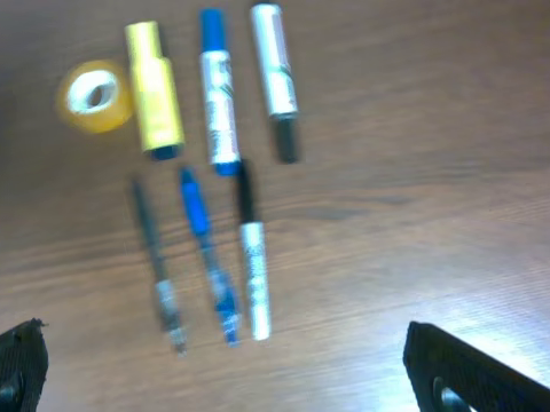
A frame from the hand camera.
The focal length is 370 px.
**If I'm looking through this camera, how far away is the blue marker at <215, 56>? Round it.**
about 30 cm

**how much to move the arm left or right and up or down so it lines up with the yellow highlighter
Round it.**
left: 6 cm and up: 3 cm

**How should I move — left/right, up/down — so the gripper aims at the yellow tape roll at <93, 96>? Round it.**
left: 12 cm and up: 2 cm

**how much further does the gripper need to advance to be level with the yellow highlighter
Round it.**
about 24 cm

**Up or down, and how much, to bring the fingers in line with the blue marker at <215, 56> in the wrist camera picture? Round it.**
up: 6 cm

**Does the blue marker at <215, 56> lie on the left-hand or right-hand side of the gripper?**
left

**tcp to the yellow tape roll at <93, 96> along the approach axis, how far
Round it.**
about 25 cm

